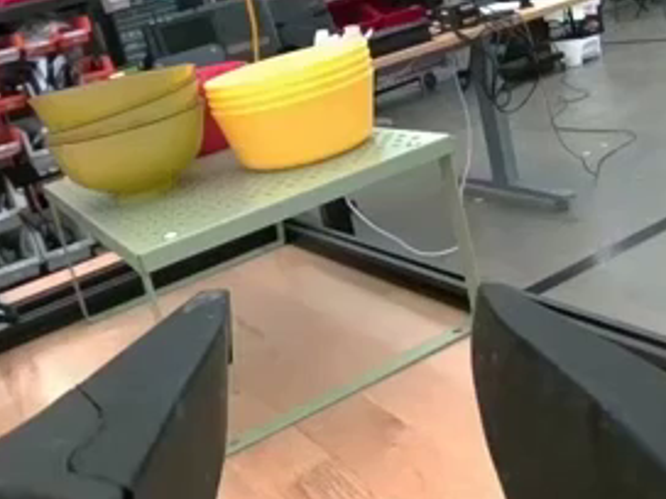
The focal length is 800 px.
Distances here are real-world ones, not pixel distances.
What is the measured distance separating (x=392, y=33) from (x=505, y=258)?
0.866 metres

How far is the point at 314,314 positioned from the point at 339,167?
0.177 meters

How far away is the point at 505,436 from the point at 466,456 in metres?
0.346

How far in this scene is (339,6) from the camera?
411.0 cm

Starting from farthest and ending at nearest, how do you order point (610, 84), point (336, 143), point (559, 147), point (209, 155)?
point (610, 84) → point (559, 147) → point (209, 155) → point (336, 143)

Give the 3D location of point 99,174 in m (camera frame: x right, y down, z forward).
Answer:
(-0.158, -0.050, 0.521)

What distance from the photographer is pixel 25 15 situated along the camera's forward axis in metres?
2.063

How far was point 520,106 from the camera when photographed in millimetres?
4387

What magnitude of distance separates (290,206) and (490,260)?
7.902 feet

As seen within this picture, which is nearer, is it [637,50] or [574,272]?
[574,272]

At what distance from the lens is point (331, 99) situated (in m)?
0.467

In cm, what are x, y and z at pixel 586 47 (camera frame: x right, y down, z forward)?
(155.1, -125.1, 492.2)

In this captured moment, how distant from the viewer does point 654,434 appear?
0.070 meters

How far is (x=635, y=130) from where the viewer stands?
376.7cm

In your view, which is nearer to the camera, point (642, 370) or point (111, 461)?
point (111, 461)

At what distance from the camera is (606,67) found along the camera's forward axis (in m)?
4.915

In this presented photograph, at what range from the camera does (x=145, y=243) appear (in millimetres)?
442

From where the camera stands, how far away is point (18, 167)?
221.8cm

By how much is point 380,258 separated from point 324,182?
20.1cm

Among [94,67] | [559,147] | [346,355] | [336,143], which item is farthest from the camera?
[559,147]

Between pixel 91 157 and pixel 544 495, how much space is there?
1.535ft

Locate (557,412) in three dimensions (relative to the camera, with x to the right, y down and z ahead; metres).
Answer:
(0.022, 0.016, 0.083)

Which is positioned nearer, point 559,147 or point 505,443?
point 505,443
